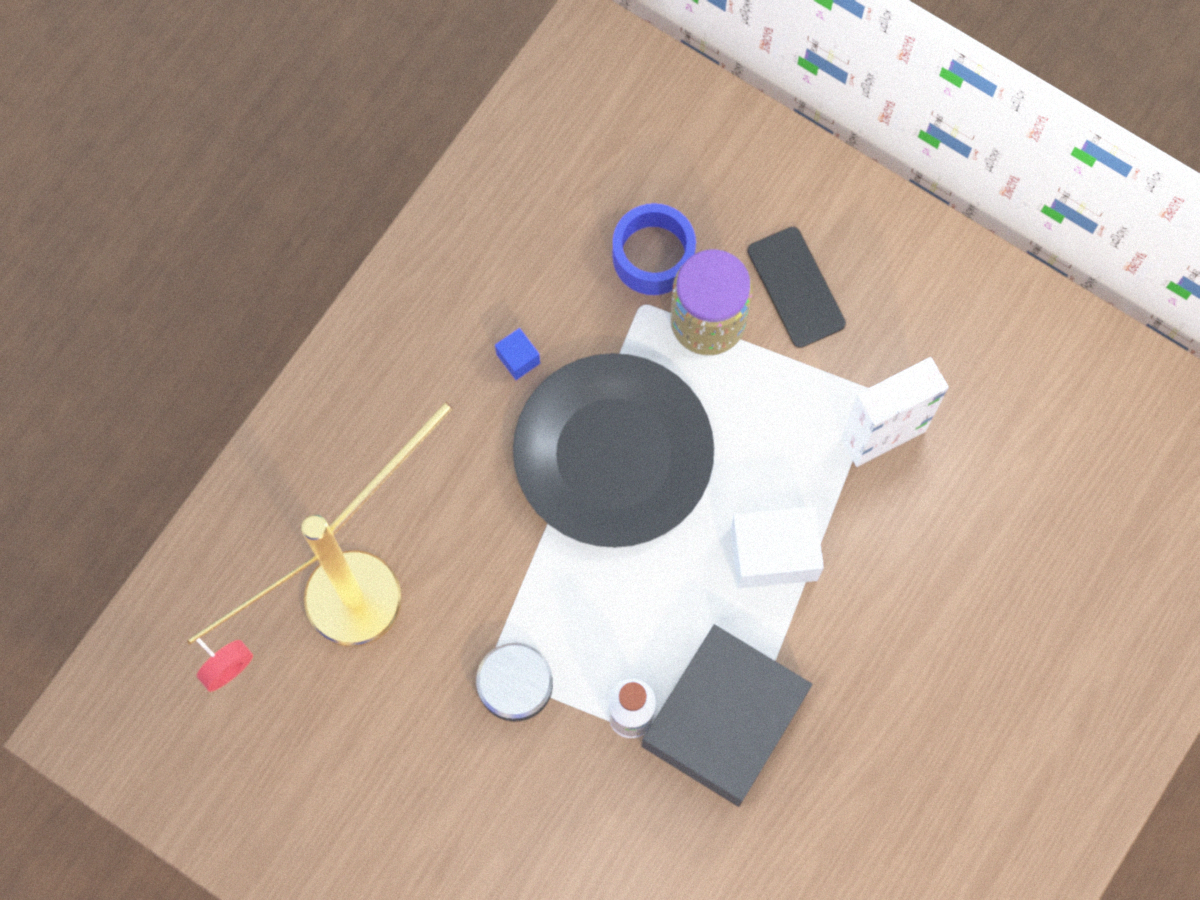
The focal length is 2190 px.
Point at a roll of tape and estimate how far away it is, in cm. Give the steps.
Position in the image: (642, 221)
Edges: (628, 285), (673, 209)
Size in pixels = √((673 − 628)² + (285 − 209)²) = 88 px
Physical size ≈ 10.5 cm
Distance from the camera = focal length × physical size / size in pixels = 2190 × 10.5 / 88 = 261.3 cm
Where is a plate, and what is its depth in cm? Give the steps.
Position in the image: (613, 450)
Edges: (544, 380), (683, 520)
Size in pixels = √((683 − 544)² + (520 − 380)²) = 197 px
Physical size ≈ 23.0 cm
Distance from the camera = focal length × physical size / size in pixels = 2190 × 23.0 / 197 = 255.7 cm
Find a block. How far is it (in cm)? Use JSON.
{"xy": [517, 354], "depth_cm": 253.6}
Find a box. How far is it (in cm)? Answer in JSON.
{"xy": [893, 411], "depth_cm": 237.1}
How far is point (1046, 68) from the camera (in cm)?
337.4
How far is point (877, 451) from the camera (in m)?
2.514
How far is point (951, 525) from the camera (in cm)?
252.0
